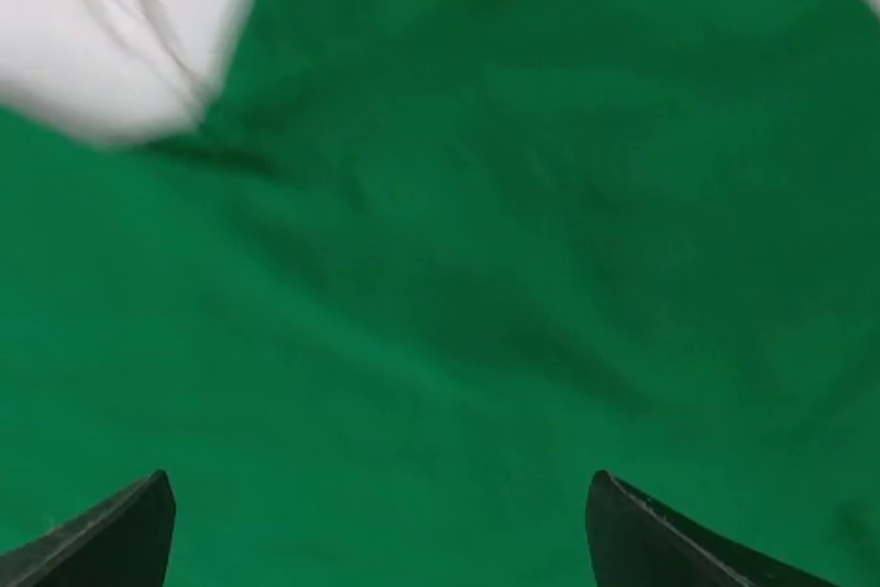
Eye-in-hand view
The fingertips would draw even with the green cloth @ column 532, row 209 after a forward move of 11.4 cm.
The left/right displacement of the green cloth relative to the tool tip is 4.8 cm right.
